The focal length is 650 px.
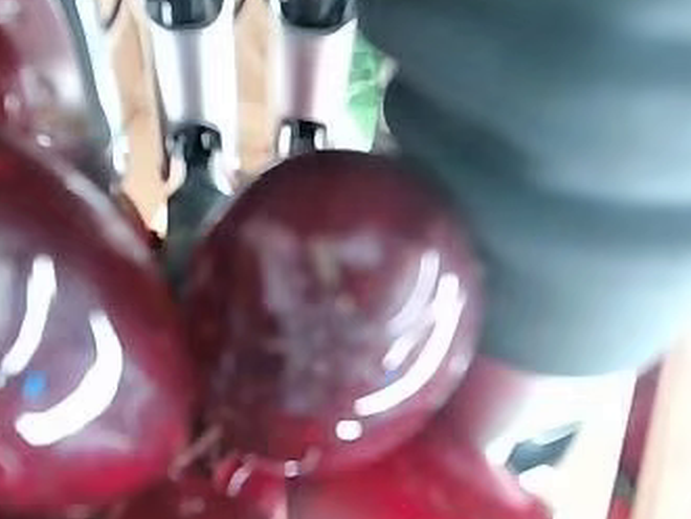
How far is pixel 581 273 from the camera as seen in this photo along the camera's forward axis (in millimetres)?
109

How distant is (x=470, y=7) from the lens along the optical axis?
96mm

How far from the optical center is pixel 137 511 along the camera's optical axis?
9.3 cm

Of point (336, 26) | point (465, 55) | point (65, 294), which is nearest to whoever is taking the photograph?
point (65, 294)

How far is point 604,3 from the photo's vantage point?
87 mm

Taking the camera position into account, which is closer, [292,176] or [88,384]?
[88,384]

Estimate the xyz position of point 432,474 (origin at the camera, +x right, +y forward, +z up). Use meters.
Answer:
(0.016, 0.114, -0.038)

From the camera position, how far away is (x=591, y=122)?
96 mm

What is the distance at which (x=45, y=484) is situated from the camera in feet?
0.249

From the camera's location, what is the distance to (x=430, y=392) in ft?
0.338

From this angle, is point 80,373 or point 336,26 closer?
point 80,373

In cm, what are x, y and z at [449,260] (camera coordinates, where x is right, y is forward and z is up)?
(1.5, 10.1, -0.1)

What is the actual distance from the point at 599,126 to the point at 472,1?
24mm

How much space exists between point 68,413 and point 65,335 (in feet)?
0.033

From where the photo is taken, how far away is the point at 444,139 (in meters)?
0.108

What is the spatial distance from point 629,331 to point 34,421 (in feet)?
0.316

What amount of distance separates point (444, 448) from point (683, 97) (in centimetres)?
6.5
